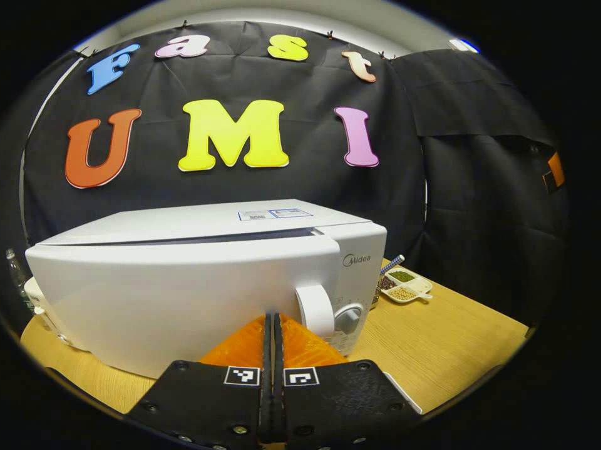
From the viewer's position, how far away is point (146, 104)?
0.38 meters

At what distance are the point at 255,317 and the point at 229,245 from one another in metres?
0.07

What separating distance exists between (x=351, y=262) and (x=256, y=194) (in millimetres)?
477

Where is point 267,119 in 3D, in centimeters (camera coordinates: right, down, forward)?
(-10.0, -39.7, 56.6)

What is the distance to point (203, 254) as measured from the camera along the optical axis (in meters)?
0.12

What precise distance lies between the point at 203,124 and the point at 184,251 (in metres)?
0.57

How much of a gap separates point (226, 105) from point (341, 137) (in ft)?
1.41

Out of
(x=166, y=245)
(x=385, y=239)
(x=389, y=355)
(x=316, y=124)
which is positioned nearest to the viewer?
(x=166, y=245)

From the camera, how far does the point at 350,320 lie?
7.12 inches

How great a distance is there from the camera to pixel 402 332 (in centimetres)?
28.9

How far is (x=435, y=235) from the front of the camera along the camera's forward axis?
78.2 centimetres

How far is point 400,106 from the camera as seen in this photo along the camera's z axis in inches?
27.98

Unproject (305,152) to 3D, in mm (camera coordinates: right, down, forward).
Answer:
(20, -275, 633)

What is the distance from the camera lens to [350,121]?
67.0cm

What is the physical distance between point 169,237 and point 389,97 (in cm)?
103.4

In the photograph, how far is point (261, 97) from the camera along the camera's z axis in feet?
1.79

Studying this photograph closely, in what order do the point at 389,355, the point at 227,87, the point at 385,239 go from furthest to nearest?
the point at 227,87 > the point at 389,355 > the point at 385,239

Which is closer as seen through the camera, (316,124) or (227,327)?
(227,327)

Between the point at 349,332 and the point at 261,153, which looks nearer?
the point at 349,332

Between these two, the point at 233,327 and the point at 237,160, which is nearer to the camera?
the point at 233,327

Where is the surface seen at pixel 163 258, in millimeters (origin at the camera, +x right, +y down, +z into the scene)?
(-87, 25, 105)

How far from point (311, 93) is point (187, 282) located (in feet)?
2.65

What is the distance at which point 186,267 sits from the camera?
0.358 ft
